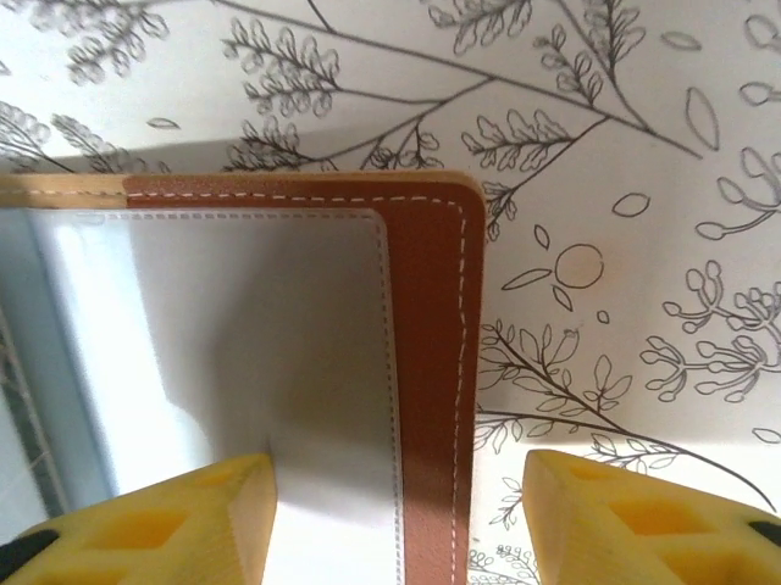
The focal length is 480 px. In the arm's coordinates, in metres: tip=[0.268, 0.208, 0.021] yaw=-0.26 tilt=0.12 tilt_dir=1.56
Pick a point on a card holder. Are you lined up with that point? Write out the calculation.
Card holder: pixel (427, 366)
Spot straight below the gripper: (400, 455)
Gap right in the picture ≈ 0.006 m
Gap up in the picture ≈ 0.021 m
Picture right, in the arm's axes = (cos(yaw), sin(yaw)) = (cos(-0.26), sin(-0.26)) = (0.966, -0.257)
Picture up, in the arm's axes = (-sin(yaw), cos(yaw)) = (0.257, 0.966)
Move = gap right × picture right + gap up × picture up = 0.006 × (0.966, -0.257) + 0.021 × (0.257, 0.966) = (0.011, 0.019) m
Target = tip + move = (0.268, 0.208) + (0.011, 0.019) = (0.279, 0.227) m
Distance to move = √(0.011² + 0.019²) = 0.022 m
Lined up (within 0.02 m)? 0.022 ≥ 0.02, so no
